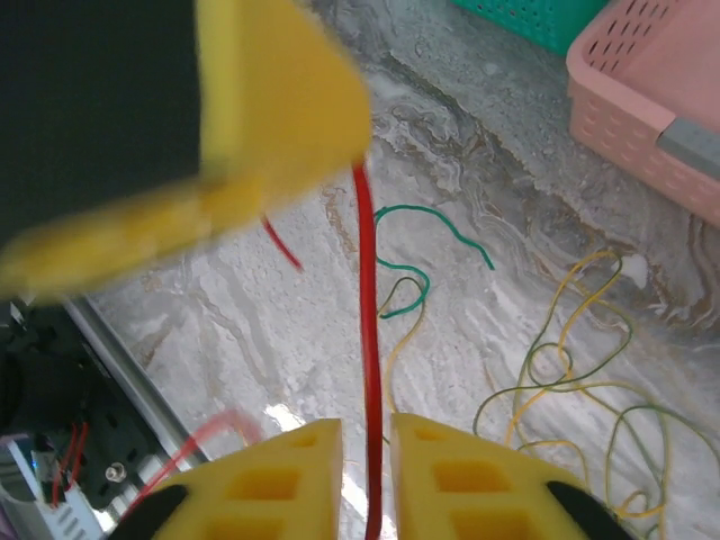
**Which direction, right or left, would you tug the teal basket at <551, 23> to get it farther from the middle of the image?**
Right.

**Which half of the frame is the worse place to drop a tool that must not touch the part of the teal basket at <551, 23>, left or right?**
Right.

